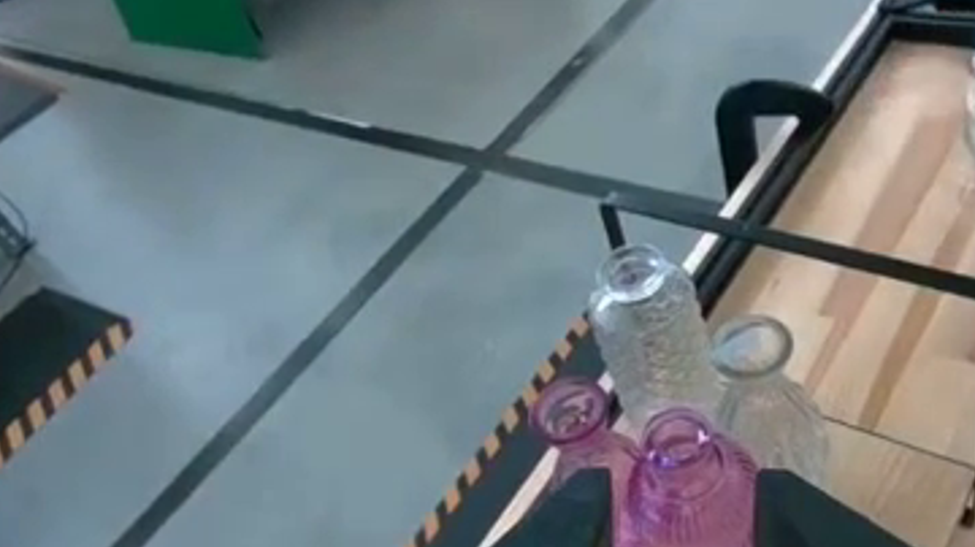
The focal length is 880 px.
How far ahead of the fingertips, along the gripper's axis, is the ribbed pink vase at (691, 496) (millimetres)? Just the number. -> 229
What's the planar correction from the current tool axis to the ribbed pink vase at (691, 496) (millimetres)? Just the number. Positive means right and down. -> 22, 125
